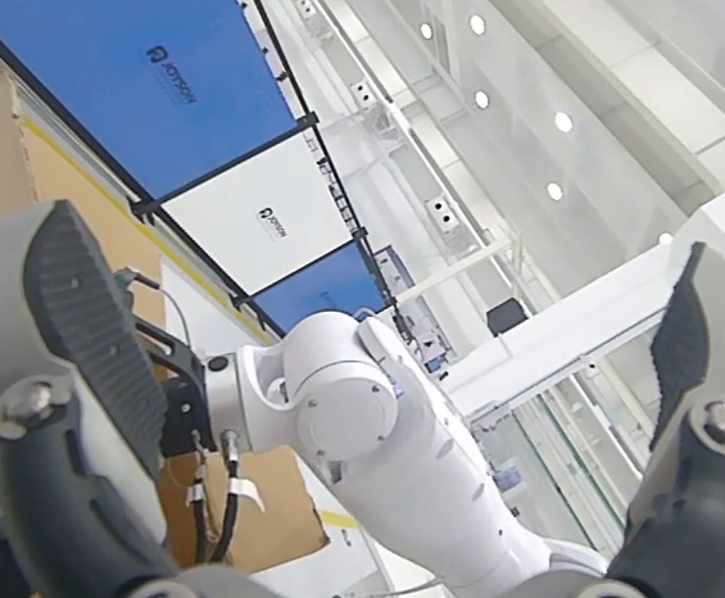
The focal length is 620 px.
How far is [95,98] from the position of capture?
9.355ft

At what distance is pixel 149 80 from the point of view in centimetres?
289.2

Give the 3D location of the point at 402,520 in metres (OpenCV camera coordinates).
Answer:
(0.030, 0.161, 0.468)

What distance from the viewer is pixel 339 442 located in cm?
45.2

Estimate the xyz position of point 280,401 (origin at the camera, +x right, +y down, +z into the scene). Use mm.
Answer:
(-58, 73, 455)

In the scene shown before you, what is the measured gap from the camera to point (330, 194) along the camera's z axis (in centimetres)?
431.8

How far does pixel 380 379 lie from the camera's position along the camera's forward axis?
443mm

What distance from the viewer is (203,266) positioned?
4343mm

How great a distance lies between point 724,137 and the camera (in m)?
6.553

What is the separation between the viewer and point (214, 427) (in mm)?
447

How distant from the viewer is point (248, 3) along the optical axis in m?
2.957

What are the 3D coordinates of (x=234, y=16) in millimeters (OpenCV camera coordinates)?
(-615, -1345, 2795)
